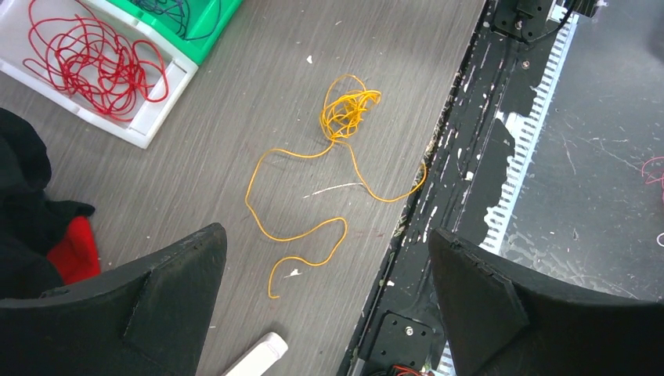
To set a cup down as far from the red garment located at (72, 256) as possible, which side of the image should it go on, right or left?
Answer: right
Hit the red garment located at (72, 256) sideways toward the farthest side edge of the frame. Which way is that, left or right?
Answer: right
